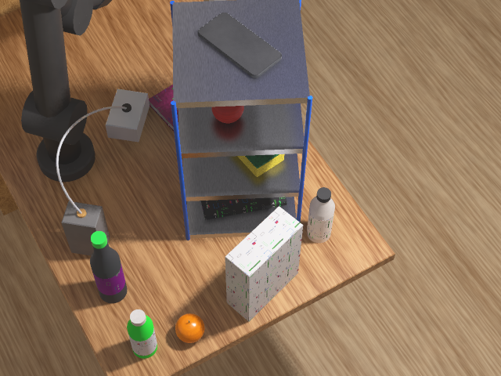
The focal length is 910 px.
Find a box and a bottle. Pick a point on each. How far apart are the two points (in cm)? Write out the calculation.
Box: pixel (263, 263), depth ≈ 175.5 cm
Bottle: pixel (321, 216), depth ≈ 192.0 cm
Difference across the image ≈ 15.1 cm
Depth difference = 192.0 - 175.5 = 16.5 cm
Total distance = sqrt(difference across the image^2 + depth difference^2) = sqrt(15.1^2 + 16.5^2) = 22.4 cm
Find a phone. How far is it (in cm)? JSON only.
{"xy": [239, 45], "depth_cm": 167.1}
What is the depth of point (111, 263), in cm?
181.2
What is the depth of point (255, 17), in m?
1.72
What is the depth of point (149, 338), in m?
1.80
